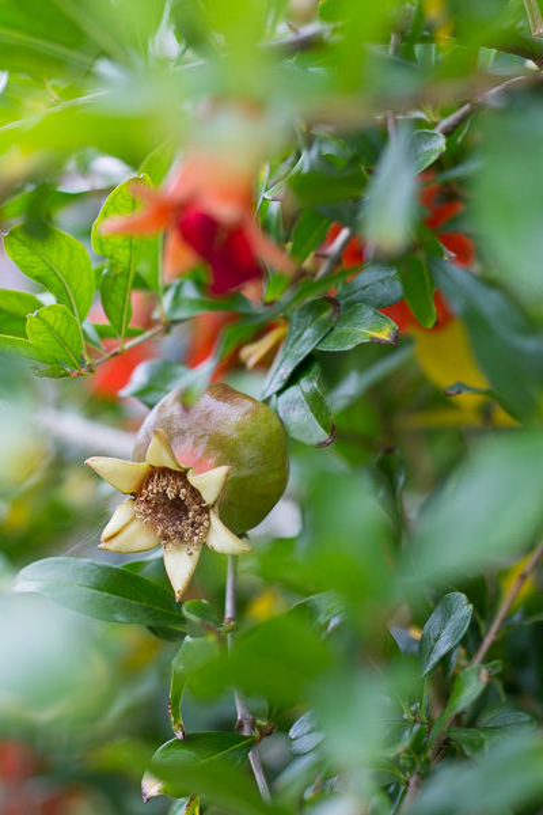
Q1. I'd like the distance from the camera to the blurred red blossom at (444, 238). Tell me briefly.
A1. 0.400 m, roughly.

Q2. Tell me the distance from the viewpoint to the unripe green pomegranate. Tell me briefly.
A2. Roughly 0.323 m from the viewpoint.

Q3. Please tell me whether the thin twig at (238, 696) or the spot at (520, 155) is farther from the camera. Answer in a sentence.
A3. My answer is the thin twig at (238, 696).

